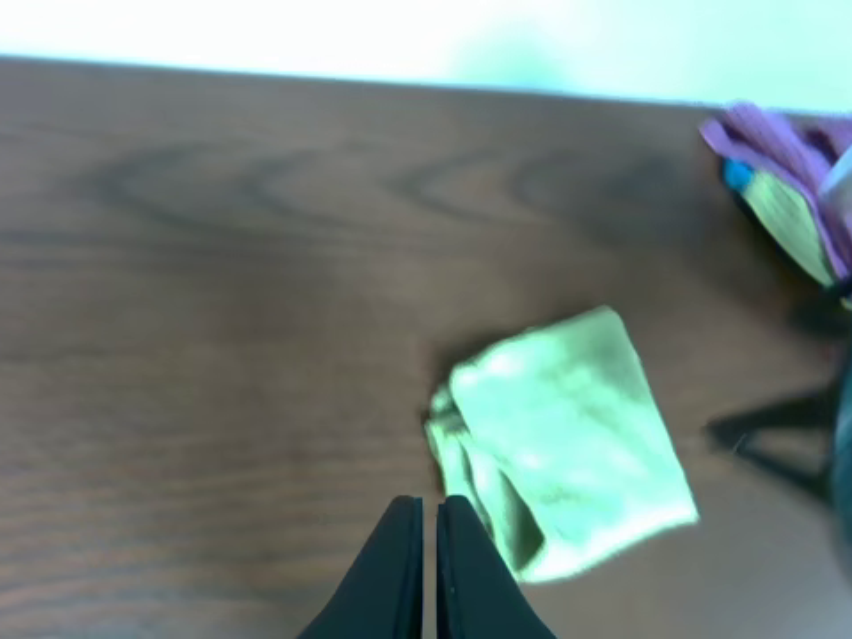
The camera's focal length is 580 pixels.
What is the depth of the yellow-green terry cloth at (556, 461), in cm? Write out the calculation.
True size ≈ 13.4 cm
Edges: (508, 339), (597, 562)
Size in pixels = √((597 − 508)² + (562 − 339)²) = 240 px
Distance = focal length × true size ÷ size in pixels = 580 × 13.4 ÷ 240 = 32.4 cm
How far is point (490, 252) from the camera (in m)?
0.421
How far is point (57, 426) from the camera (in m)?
0.286
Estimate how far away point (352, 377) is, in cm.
34.7
